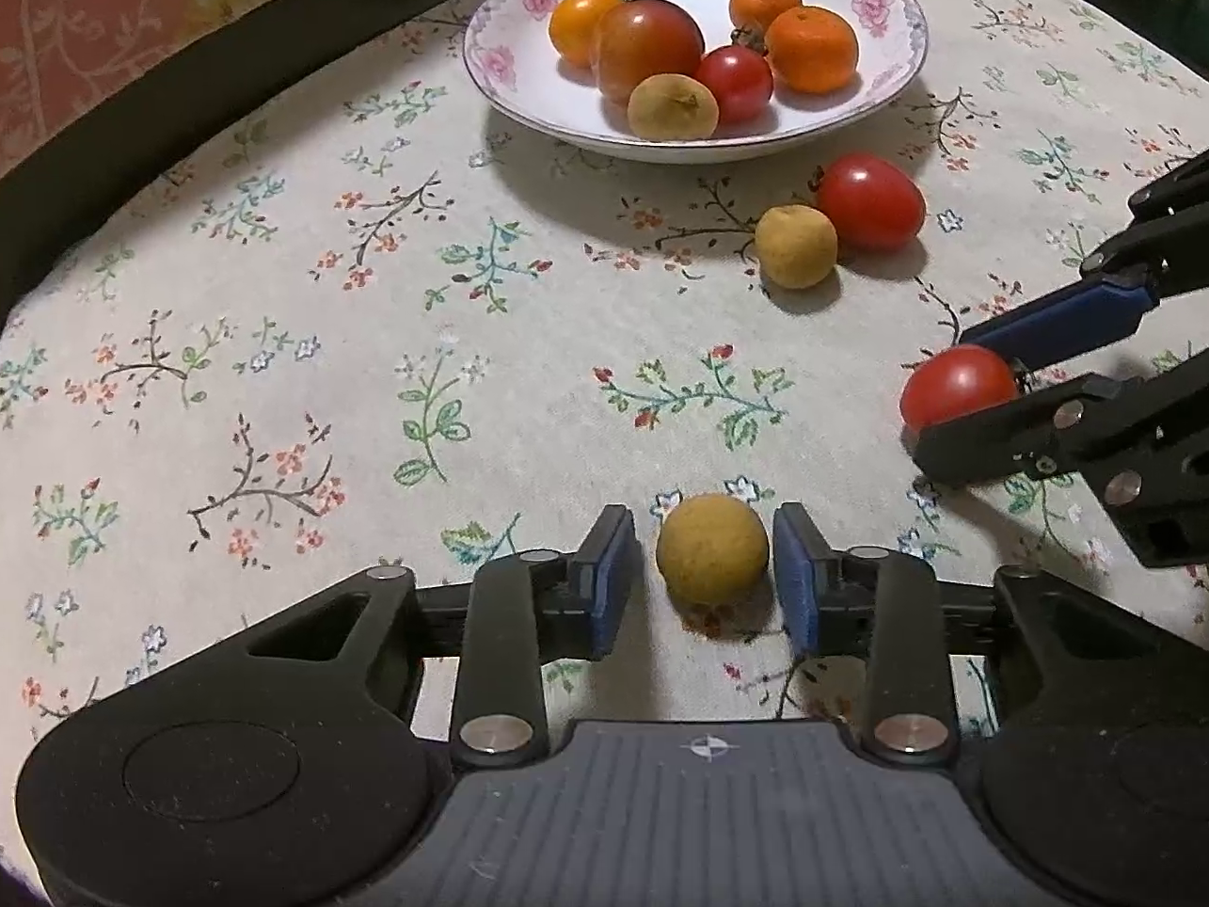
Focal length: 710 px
Q: Which way should I slide the picture under the crop box to centre the loose yellow fruit at [796, 246], left or right?
A: Left.
Q: To drag the white floral plate at [885, 85] toward the centre of the photo, which way should it be pulled, right or left?
A: Left.
Q: Poking the loose yellow fruit at [796, 246] so it moves away from the image's vertical centre line: left or right side?
A: Left.
